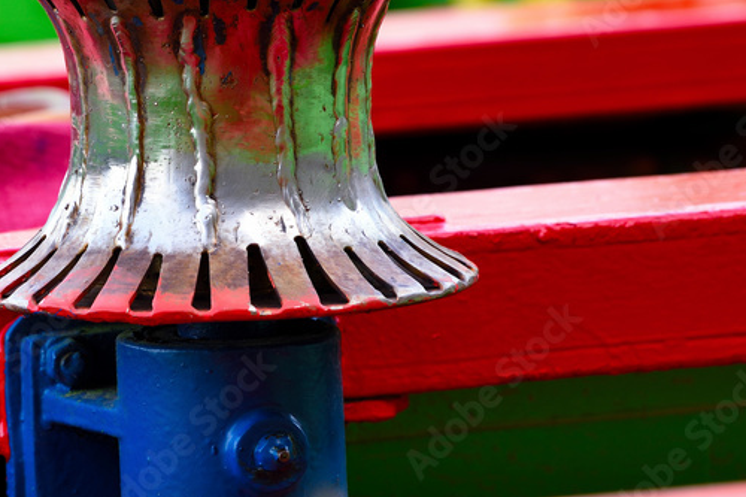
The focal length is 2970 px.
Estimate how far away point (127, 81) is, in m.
1.522
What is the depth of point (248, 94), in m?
1.507
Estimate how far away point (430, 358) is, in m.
1.718
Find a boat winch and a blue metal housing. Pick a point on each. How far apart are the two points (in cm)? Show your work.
Boat winch: pixel (205, 227), depth ≈ 150.4 cm
Blue metal housing: pixel (172, 427), depth ≈ 152.9 cm
Offset in the image plane ≈ 10.4 cm
Depth offset = 152.9 − 150.4 = 2.5 cm
Distance = √(offset in the image plane² + depth offset²) = √(10.4² + 2.5²) = 10.7 cm
